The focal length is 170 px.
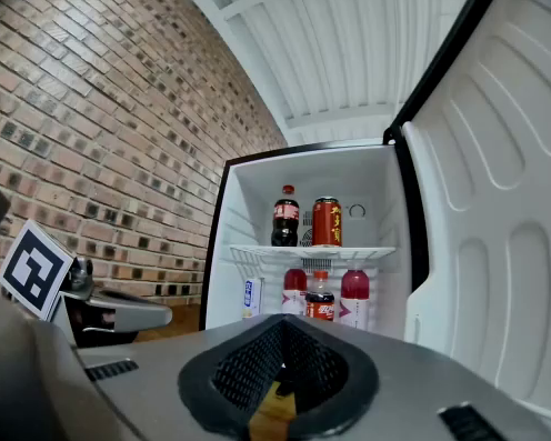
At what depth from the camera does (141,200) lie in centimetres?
56.4

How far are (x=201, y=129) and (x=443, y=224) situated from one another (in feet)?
3.335

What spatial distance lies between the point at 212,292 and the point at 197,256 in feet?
1.722

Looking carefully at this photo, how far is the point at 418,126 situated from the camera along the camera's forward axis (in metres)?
0.184

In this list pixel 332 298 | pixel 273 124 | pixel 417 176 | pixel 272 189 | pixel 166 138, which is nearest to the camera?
pixel 417 176

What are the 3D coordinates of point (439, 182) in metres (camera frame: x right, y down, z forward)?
(0.202, -0.052, 0.153)

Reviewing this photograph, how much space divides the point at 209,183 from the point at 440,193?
3.061 feet

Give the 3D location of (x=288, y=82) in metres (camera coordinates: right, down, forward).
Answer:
(0.107, -1.447, 1.504)

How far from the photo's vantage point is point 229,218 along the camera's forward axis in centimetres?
39.7

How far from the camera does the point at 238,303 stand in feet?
1.292

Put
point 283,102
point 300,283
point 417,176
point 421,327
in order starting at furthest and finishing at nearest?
1. point 283,102
2. point 300,283
3. point 417,176
4. point 421,327

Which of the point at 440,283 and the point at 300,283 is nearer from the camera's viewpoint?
the point at 440,283

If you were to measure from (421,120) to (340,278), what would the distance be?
1.303ft

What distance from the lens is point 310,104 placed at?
1.745m

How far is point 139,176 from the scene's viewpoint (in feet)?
1.809

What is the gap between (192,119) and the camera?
75.6 cm

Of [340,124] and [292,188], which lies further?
[340,124]

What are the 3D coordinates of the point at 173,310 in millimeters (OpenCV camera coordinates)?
(-463, 391, 634)

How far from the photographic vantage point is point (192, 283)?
751 mm

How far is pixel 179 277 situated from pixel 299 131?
211.3 centimetres

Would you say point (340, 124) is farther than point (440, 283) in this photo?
Yes

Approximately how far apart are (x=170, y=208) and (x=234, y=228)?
1.469 feet

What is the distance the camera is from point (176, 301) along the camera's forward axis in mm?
654
